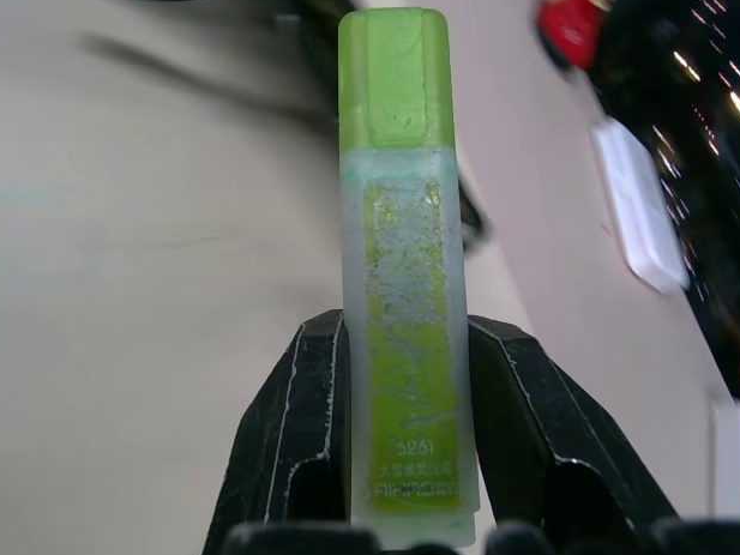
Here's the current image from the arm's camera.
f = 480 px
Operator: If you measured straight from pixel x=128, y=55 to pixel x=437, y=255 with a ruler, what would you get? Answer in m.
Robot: 0.177 m
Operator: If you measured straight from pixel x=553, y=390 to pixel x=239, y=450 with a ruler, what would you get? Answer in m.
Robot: 0.044 m
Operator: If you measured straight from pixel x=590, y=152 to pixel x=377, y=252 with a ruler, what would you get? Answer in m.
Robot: 0.567 m
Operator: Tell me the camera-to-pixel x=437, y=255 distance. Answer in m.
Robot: 0.091 m
